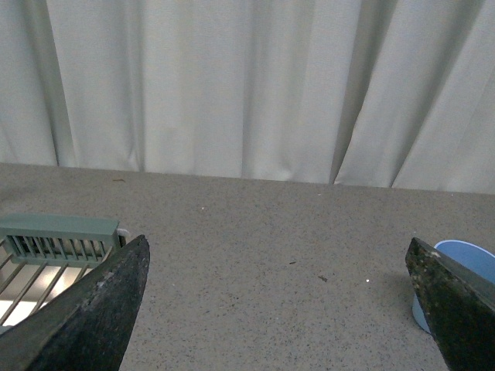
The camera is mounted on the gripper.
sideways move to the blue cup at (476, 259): 0.274 meters right
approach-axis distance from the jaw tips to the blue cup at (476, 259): 0.205 meters
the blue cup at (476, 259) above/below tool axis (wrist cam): 0.192 meters down
